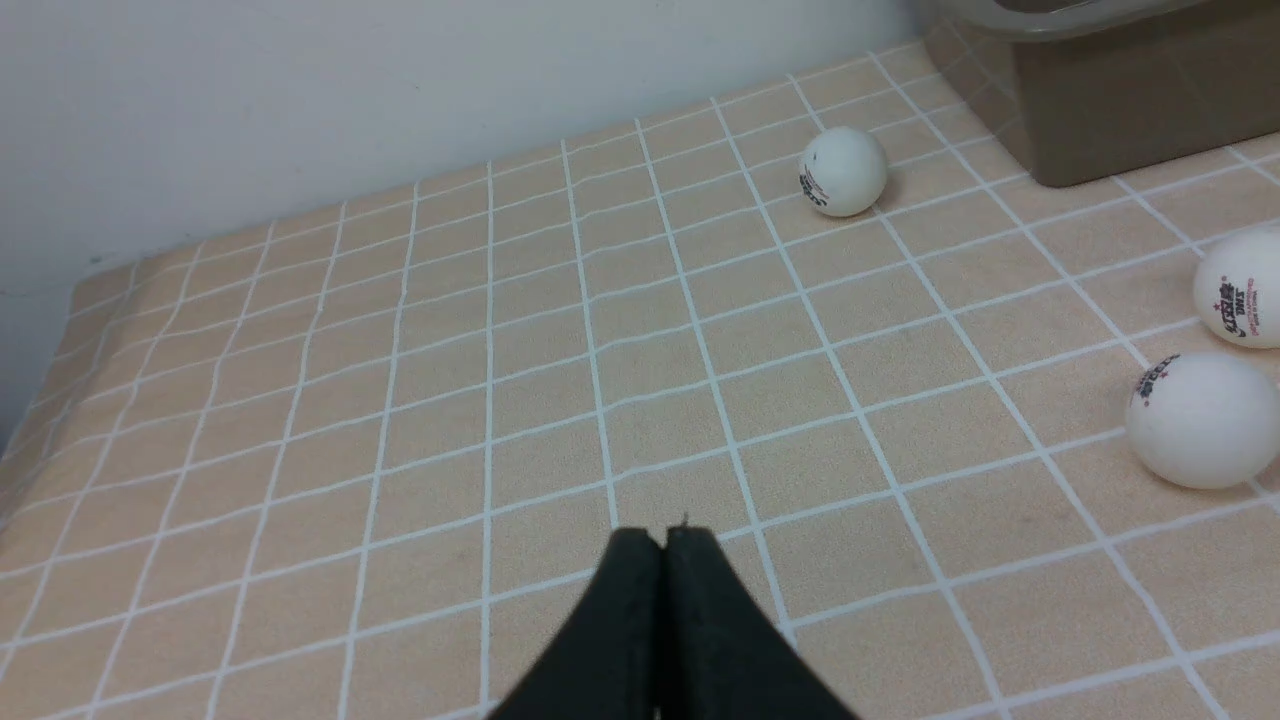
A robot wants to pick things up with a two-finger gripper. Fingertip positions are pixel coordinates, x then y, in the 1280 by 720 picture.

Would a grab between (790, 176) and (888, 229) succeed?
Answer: Yes

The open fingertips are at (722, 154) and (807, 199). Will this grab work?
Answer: No

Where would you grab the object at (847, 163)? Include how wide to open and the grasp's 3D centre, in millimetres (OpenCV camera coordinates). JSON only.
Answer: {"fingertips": [[795, 228], [896, 165]], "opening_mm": 62, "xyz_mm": [93, -80, 417]}

